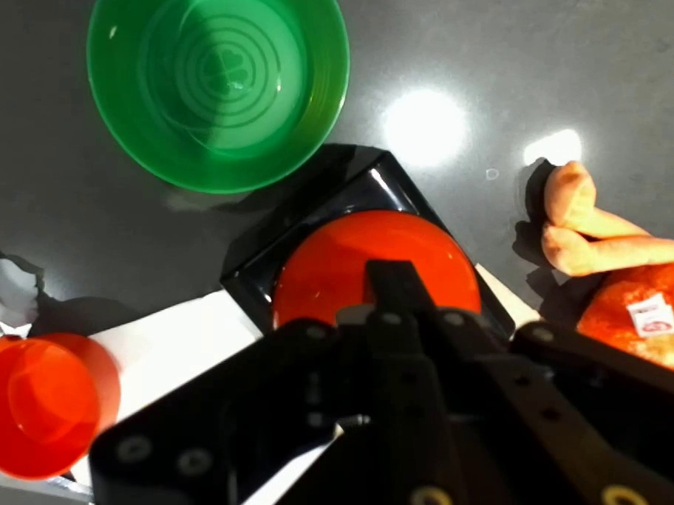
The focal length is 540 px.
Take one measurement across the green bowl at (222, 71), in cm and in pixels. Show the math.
Real size ≈ 11.9 cm
Edges: (90, 84), (347, 84)
Apparent size = 347 - 90 = 257 px
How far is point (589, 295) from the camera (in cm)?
32.9
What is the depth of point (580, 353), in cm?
11.4
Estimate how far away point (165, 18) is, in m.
0.283
